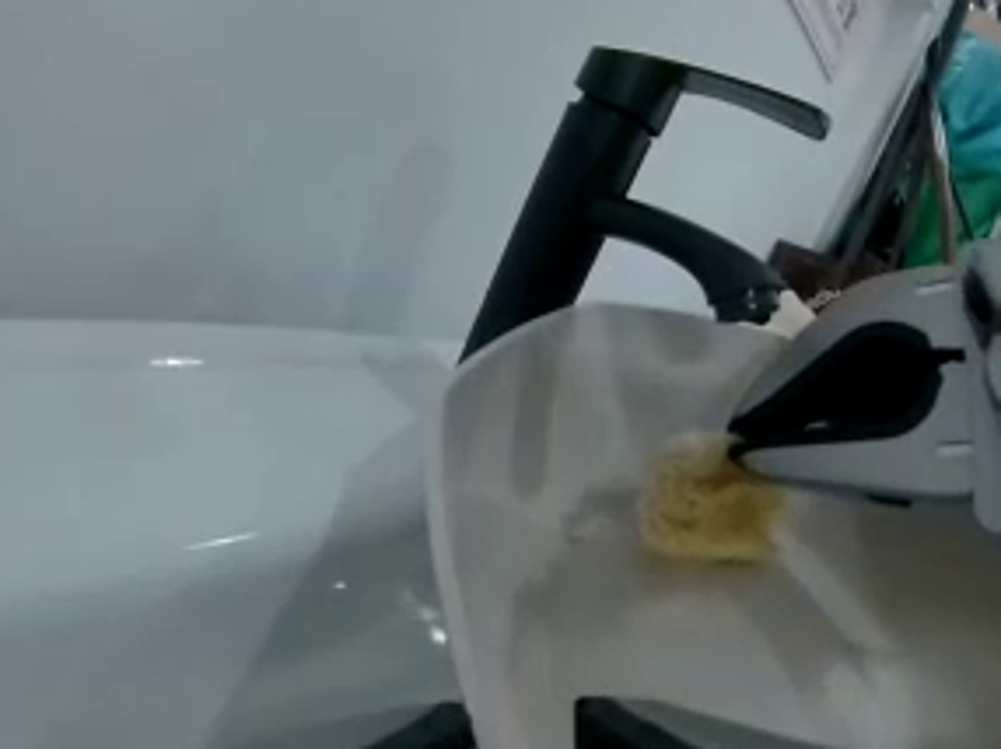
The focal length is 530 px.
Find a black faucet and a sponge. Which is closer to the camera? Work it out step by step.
Black faucet: at (579, 204), depth: about 20.4 cm
Sponge: at (705, 509), depth: about 22.6 cm
Comparison: 20.4 < 22.6
Closer: black faucet
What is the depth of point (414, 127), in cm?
23.9
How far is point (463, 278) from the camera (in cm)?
31.7
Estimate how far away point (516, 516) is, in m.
0.195
